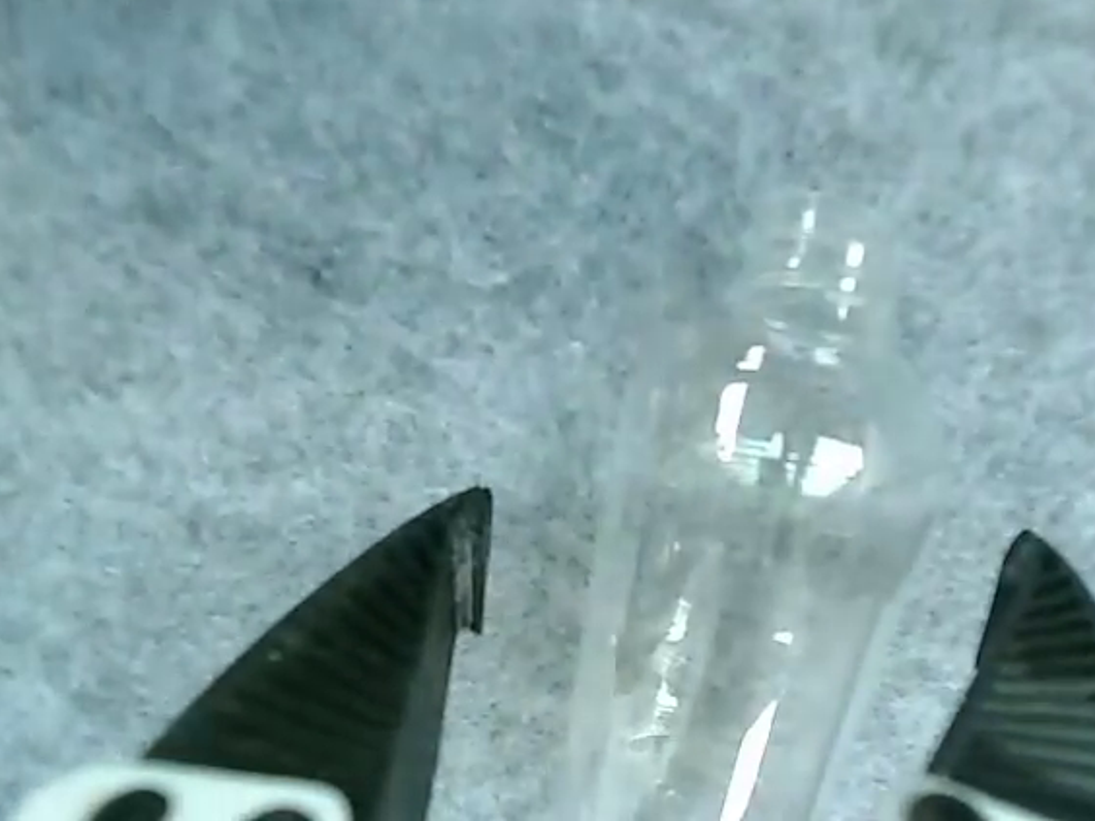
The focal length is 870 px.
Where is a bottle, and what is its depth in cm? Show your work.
Pixel: (762, 530)
Edge pixels: (606, 499), (921, 543)
Apparent size = sqrt((921 - 606)**2 + (543 - 499)**2) = 318 px
Physical size ~ 4.9 cm
Distance from the camera = focal length * physical size / apparent size = 870 * 4.9 / 318 = 13.4 cm
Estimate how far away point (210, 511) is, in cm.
14.6
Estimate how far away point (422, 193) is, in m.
0.12
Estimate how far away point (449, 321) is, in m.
0.13
